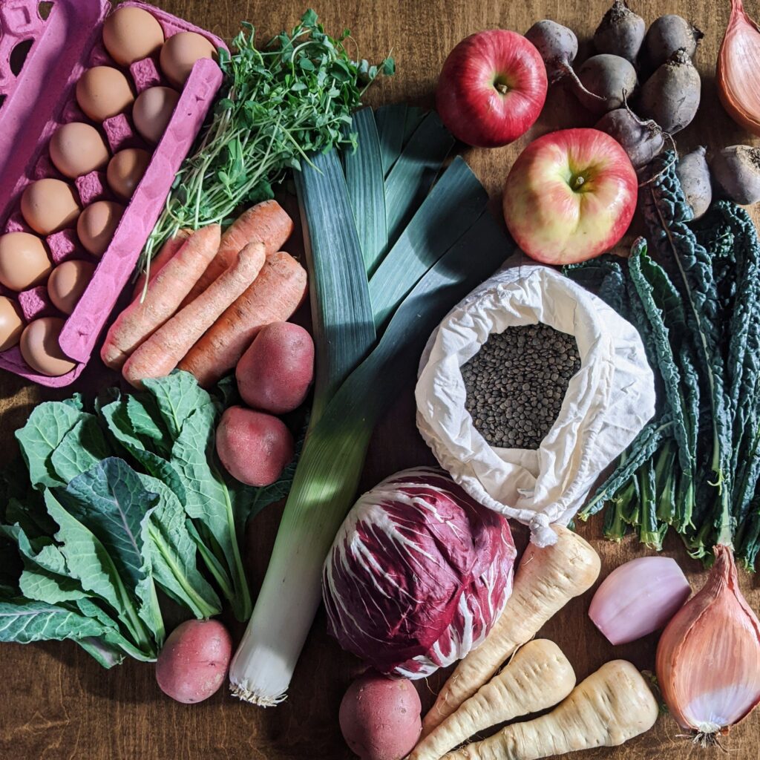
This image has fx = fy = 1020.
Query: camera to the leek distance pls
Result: 30 in
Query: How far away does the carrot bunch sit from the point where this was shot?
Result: 31 in
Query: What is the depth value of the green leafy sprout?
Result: 30 in
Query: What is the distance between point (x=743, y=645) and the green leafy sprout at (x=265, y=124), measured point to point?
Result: 21 in
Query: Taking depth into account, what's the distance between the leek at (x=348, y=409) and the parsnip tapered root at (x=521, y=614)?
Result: 8 in
